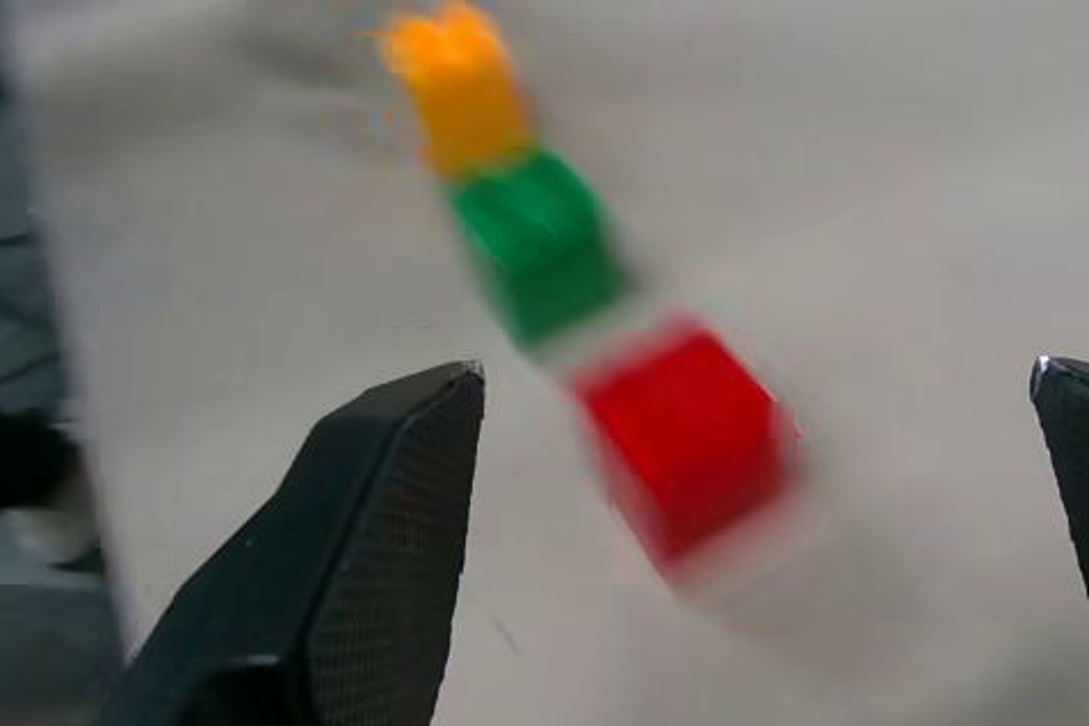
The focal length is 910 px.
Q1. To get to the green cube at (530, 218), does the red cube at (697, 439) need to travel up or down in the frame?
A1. Up

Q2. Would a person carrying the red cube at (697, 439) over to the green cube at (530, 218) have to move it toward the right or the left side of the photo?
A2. Left

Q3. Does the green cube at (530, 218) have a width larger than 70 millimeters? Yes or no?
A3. No

